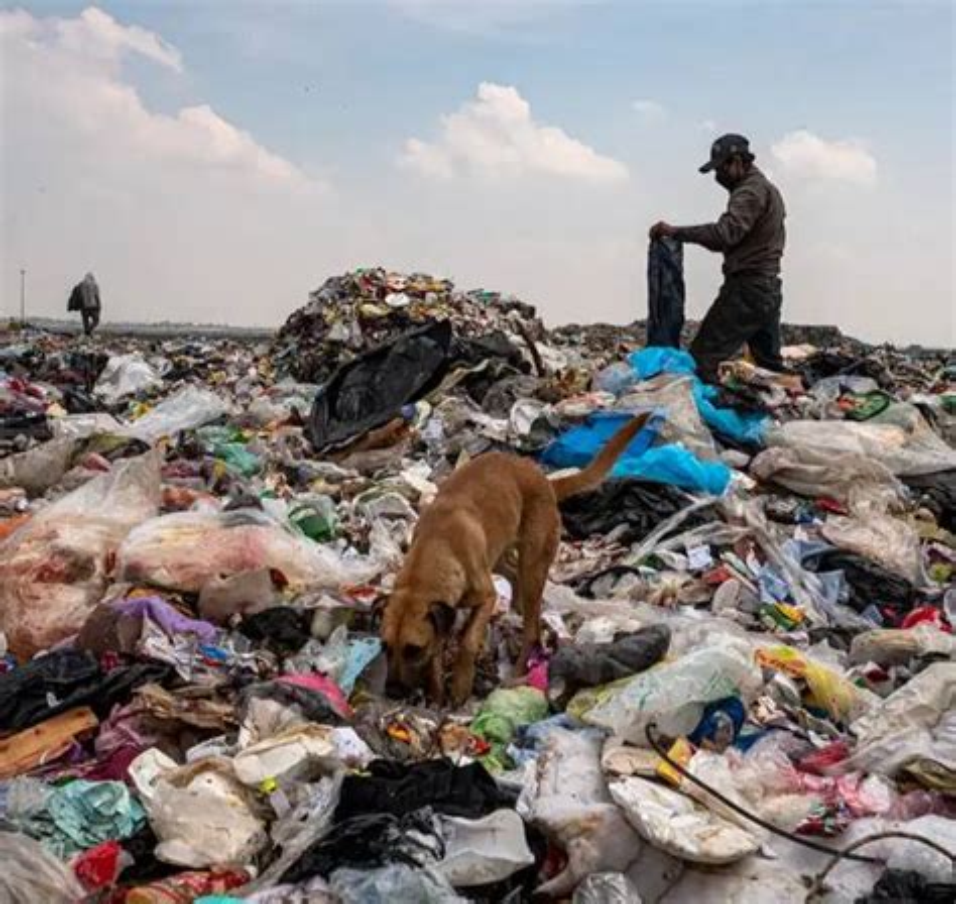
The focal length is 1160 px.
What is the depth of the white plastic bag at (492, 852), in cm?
289.6
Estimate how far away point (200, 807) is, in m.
3.111
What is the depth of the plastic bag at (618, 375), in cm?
853.9
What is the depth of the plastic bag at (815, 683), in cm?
406.2
